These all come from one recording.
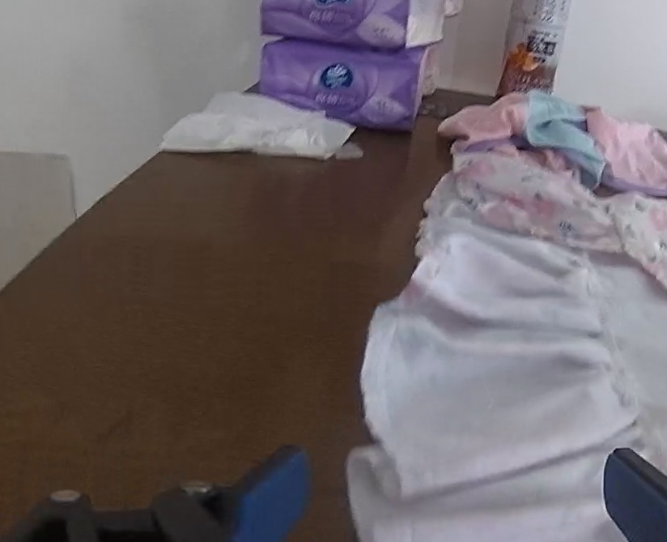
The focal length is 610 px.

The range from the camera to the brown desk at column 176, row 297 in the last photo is 0.277 metres.
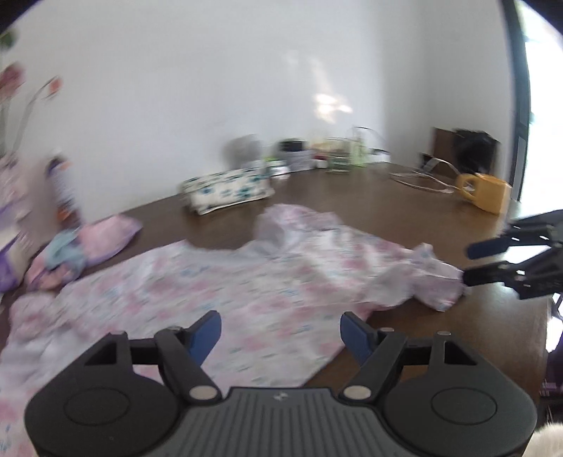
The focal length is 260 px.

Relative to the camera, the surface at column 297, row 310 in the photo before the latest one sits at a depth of 0.273 metres.
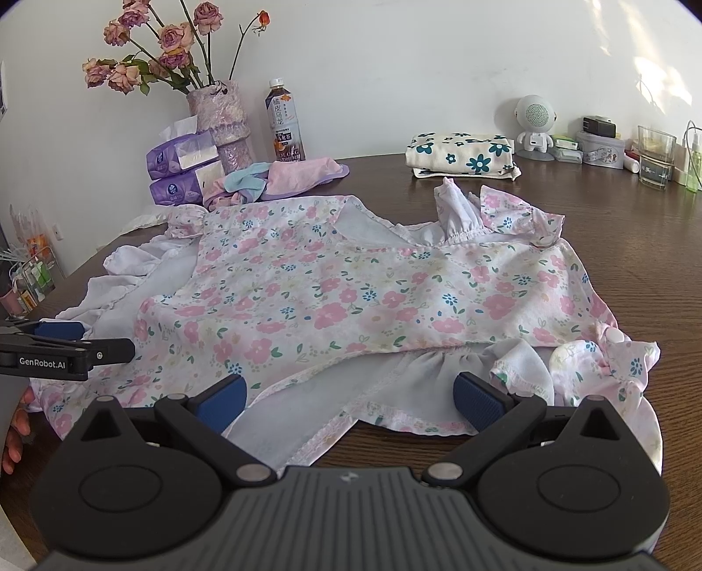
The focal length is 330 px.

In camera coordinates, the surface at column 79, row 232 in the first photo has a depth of 0.333 metres.
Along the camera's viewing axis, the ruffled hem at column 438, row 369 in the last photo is 0.165 metres out.
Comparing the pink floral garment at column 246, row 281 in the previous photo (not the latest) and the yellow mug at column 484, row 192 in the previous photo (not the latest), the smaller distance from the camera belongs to the pink floral garment.
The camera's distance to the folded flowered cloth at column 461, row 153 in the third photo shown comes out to 0.434 metres.
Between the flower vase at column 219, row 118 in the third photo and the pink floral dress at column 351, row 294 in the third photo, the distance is 0.598 metres.
